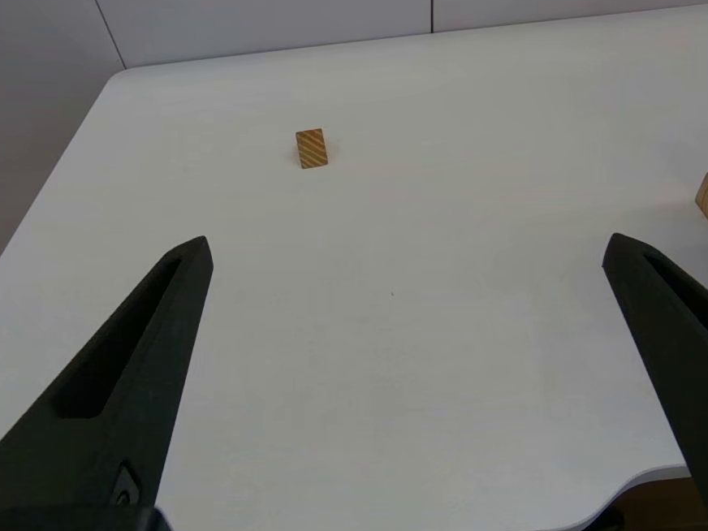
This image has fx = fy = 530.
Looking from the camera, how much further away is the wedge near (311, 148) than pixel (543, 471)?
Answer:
21.5 centimeters
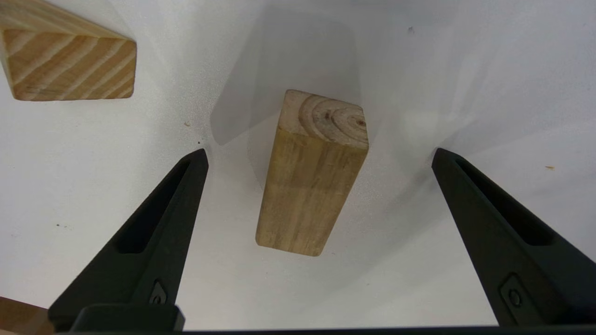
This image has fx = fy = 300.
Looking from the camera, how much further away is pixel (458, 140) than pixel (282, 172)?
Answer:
2.3 centimeters
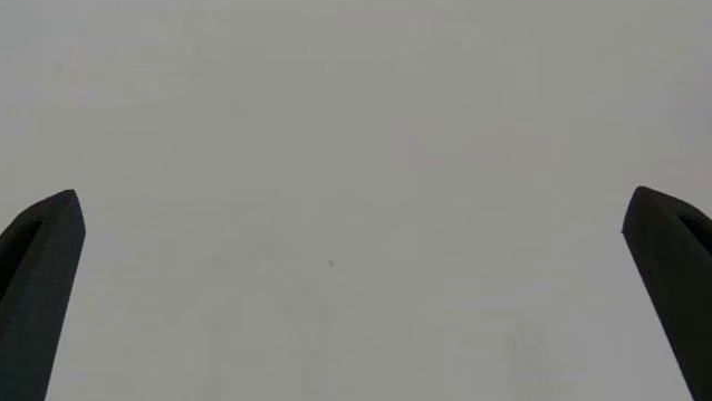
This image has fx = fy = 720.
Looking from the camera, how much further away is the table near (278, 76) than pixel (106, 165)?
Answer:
7.2 centimeters
